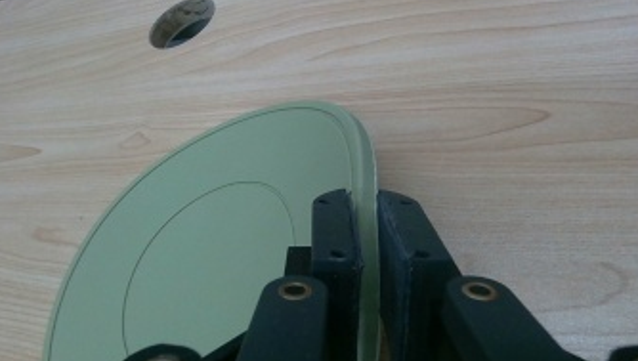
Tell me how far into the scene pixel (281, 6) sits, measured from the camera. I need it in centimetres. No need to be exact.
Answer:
25
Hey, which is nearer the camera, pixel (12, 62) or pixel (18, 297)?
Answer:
pixel (18, 297)
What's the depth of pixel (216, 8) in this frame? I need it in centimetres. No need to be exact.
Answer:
27
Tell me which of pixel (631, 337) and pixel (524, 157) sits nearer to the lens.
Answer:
pixel (631, 337)
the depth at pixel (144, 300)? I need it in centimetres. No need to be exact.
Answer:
16
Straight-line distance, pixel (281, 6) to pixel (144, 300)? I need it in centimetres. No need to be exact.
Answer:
18
